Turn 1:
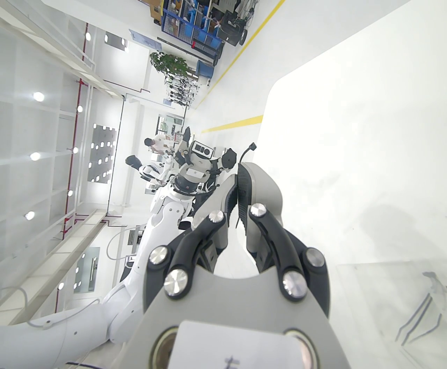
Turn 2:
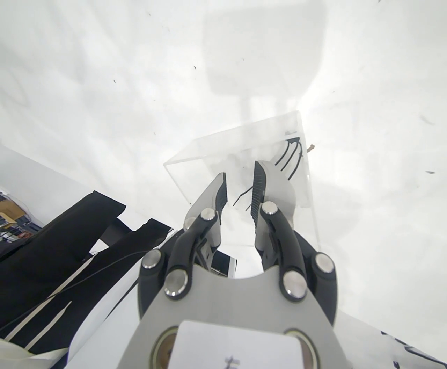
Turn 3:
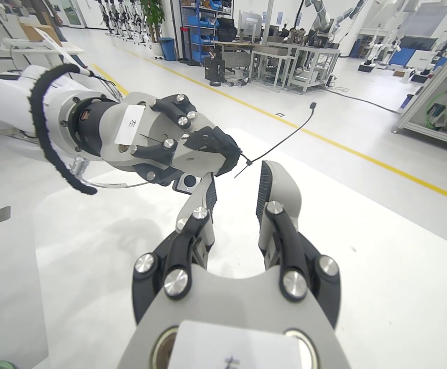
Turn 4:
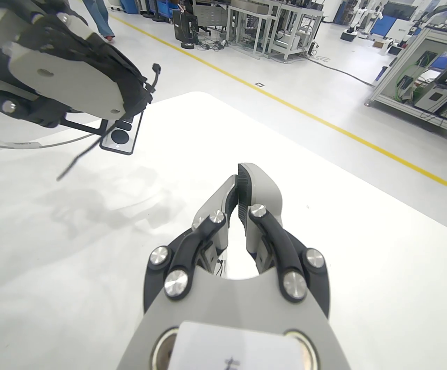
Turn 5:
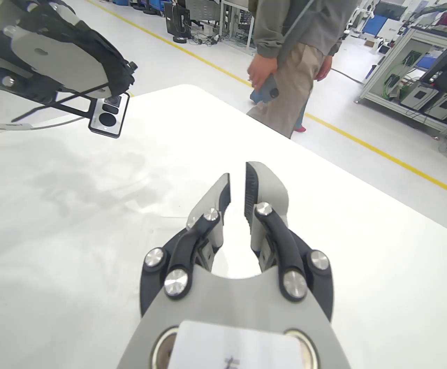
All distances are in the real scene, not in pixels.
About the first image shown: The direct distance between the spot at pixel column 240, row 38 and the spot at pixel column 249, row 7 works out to 0.47 metres.
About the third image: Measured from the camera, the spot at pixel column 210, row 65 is 3.43 metres away.
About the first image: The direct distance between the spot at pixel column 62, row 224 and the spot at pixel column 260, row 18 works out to 8.09 metres.
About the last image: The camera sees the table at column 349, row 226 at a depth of 0.32 metres.
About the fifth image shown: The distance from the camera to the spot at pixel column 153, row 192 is 0.29 metres.
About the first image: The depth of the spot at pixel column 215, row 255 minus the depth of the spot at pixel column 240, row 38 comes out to -3.02 metres.
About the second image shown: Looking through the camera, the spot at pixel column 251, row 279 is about 0.06 metres away.
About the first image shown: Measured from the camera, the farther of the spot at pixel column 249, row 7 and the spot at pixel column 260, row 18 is the spot at pixel column 249, row 7.
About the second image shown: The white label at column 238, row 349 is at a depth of 0.04 metres.
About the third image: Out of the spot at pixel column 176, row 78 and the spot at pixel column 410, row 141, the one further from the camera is the spot at pixel column 176, row 78.
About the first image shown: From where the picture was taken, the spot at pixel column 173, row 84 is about 5.57 metres away.
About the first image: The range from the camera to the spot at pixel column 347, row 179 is 0.27 metres.
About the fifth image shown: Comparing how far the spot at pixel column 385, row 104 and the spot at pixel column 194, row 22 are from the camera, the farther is the spot at pixel column 194, row 22.
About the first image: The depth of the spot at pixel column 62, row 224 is 5.28 metres.
